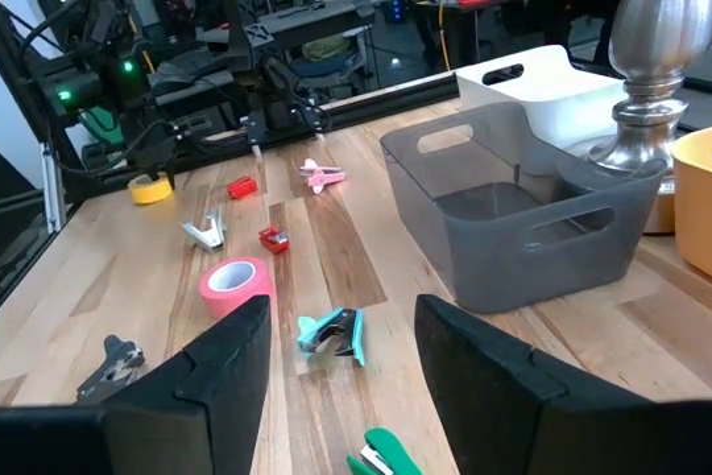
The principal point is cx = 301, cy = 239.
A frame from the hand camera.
how far away is the pink tape roll from the gripper's fingertips in x, y and z? use inches and camera axes x right, y down, z forward, measuring from the fingertips. Answer: (-2.9, 0.8, 10.8)
